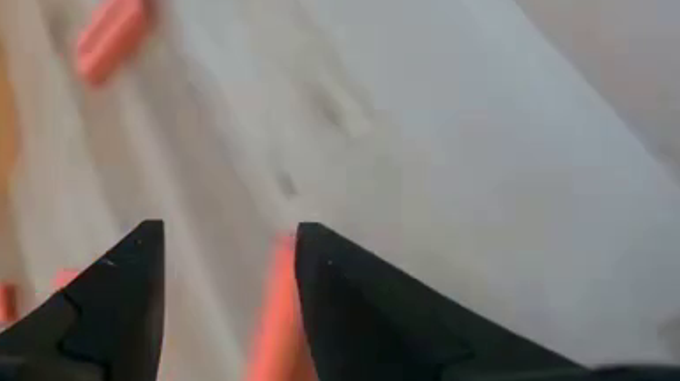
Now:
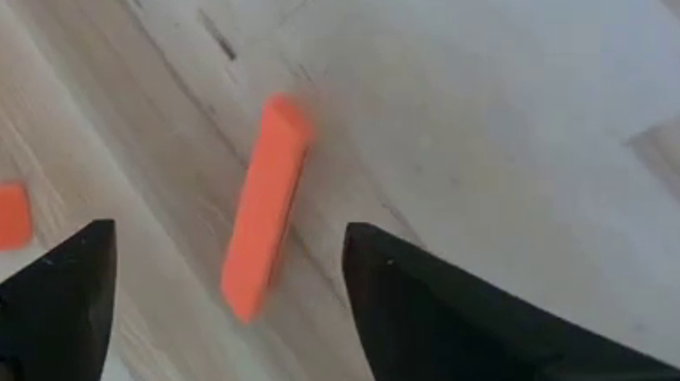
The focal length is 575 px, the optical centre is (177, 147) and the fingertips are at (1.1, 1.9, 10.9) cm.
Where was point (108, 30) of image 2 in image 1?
[209, 164]
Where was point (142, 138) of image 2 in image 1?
[223, 259]
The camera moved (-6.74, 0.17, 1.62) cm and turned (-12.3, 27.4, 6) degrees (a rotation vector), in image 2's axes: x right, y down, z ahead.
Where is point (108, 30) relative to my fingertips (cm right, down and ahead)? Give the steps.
Same point in image 1: (209, 164)
Lens distortion: small
Without the rotation = (209, 164) rotated by (12.3, -27.4, -6) degrees = (-90, 45)
Shift in x = -90 − 108 = -198 px
Pixels from centre = -90 − 177 = -267 px
Depth = (focal length × move right − pixels from centre × move ahead) ÷ shift = (575 × (-6.74) − (-267) × 1.62) ÷ (-198) = (-3875.5 − (-432.54)) ÷ (-198) = -3442.96 ÷ (-198) = 17.4 cm
Right of the camera = (x − centre x) × depth ÷ focal length = (108 − 177) × 17.4 ÷ 575 = -2.1 cm
Down from the camera = (y − centre y) × depth ÷ focal length = (30 − 147) × 17.4 ÷ 575 = -3.5 cm
Offset = (right, down, depth) − fingertips = (-2.1, -3.5, 17.4) − (1.1, 1.9, 10.9) = (-3.2, -5.4, 6.5) cm
Between the fingers? no
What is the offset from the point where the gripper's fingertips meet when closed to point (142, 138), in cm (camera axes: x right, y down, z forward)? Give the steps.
Same point in image 1: (223, 259)
Lens distortion: small
Without the rotation = (223, 259) rotated by (12.3, -27.4, -6) degrees = (-58, 145)
Shift in x = -58 − 142 = -200 px
Pixels from centre = -58 − 177 = -235 px
Depth = (focal length × move right − pixels from centre × move ahead) ÷ shift = (575 × (-6.74) − (-235) × 1.62) ÷ (-200) = (-3875.5 − (-380.7)) ÷ (-200) = -3494.8 ÷ (-200) = 17.5 cm
Right of the camera = (x − centre x) × depth ÷ focal length = (142 − 177) × 17.5 ÷ 575 = -1.1 cm
Down from the camera = (y − centre y) × depth ÷ focal length = (138 − 147) × 17.5 ÷ 575 = -0.3 cm
Offset = (right, down, depth) − fingertips = (-1.1, -0.3, 17.5) − (1.1, 1.9, 10.9) = (-2.2, -2.2, 6.6) cm
Between the fingers? no
